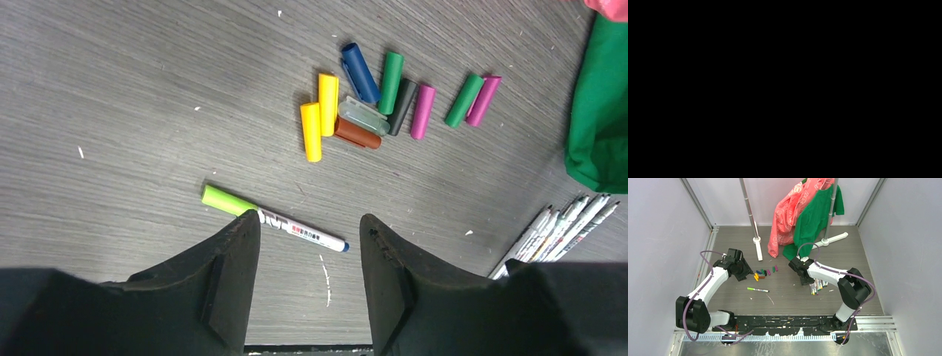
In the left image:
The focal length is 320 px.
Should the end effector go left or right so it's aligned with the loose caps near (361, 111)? right
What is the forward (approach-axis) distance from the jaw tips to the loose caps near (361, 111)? 96 millimeters
